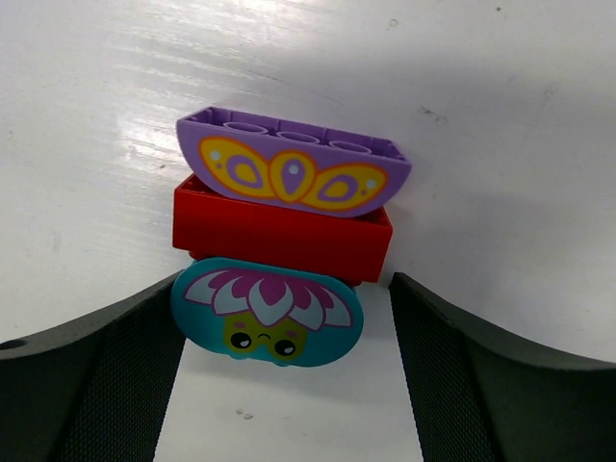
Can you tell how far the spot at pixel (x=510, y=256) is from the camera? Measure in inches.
Around 5.7 in

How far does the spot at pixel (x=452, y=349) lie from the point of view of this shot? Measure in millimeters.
Around 89 mm

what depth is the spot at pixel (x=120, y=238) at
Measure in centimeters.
Around 14.8 cm

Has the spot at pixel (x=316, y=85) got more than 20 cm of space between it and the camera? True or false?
False

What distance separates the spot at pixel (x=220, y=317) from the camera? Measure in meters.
Around 0.112 m

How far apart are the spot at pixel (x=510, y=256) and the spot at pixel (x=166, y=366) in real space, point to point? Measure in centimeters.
Around 13.1 cm

